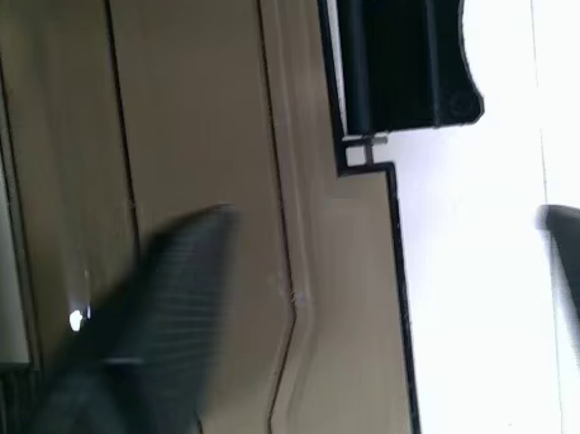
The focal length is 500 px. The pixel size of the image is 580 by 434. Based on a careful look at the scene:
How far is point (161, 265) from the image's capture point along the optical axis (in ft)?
0.240

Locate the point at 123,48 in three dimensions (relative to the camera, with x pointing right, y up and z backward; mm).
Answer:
(-34, 35, -103)

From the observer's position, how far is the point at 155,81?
104mm

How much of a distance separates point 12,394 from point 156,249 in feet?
0.172

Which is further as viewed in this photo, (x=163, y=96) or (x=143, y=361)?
(x=163, y=96)

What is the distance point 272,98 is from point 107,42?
0.117 feet

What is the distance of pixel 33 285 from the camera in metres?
0.103

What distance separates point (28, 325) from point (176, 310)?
1.91 inches

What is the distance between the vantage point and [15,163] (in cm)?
10.3

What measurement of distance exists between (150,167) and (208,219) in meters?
0.021

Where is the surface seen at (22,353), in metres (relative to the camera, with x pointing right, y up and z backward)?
(-0.054, -0.027, -0.103)

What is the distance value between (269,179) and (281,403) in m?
0.048

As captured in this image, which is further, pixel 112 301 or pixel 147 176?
pixel 147 176

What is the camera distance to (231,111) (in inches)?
4.20

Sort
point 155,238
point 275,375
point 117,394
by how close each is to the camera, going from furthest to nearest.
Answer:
1. point 275,375
2. point 155,238
3. point 117,394

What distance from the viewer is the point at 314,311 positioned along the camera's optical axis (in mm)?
108

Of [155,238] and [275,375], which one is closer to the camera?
[155,238]

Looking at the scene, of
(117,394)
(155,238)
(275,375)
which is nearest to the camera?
(117,394)

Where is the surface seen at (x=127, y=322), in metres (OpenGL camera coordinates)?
(-0.020, -0.013, -0.064)

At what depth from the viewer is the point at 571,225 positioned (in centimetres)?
9.1

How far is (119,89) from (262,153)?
0.106ft

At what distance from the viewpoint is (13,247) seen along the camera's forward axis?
10.2cm

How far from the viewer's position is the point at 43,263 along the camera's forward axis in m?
0.103
